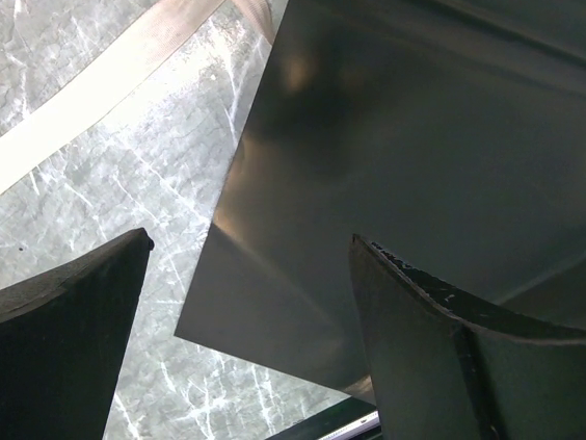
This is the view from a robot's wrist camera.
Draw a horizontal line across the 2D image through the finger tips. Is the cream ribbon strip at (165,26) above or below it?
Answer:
The cream ribbon strip at (165,26) appears above the finger tips in the 2D image.
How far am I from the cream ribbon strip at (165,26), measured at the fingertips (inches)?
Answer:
Looks like 5.6 inches.
